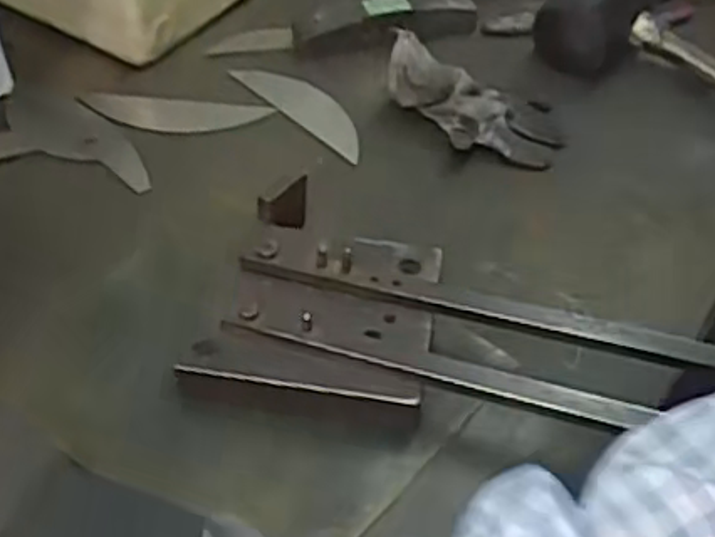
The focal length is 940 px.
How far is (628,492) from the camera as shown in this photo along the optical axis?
37.2 cm

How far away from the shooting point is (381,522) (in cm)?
48.3

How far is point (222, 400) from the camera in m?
0.529

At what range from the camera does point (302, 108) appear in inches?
28.37

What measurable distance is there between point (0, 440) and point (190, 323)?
12.1 centimetres

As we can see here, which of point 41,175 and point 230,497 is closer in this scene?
point 230,497

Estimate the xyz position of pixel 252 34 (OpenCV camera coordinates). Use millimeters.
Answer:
(-85, -189, 770)

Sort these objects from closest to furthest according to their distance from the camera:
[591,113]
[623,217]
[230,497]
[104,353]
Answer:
[230,497]
[104,353]
[623,217]
[591,113]

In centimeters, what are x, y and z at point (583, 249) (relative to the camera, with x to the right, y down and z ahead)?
(15.2, -1.3, 62.8)

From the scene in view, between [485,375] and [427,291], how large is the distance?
0.069 m

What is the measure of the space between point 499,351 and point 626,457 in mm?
186

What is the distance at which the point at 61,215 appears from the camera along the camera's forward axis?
63.4cm

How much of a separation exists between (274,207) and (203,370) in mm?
123

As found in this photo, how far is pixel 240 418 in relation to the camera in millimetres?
527

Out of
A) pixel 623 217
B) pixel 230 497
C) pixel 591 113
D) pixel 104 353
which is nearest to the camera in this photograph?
pixel 230 497

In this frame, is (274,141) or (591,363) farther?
(274,141)

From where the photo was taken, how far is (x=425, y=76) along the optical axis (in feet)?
2.285

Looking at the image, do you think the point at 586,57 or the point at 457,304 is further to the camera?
the point at 586,57

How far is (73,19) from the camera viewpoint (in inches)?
29.94

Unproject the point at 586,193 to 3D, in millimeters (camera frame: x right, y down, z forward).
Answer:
(165, -53, 673)

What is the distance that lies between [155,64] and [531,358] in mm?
392

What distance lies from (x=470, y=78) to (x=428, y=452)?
0.942 feet

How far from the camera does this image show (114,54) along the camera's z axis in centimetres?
76.6
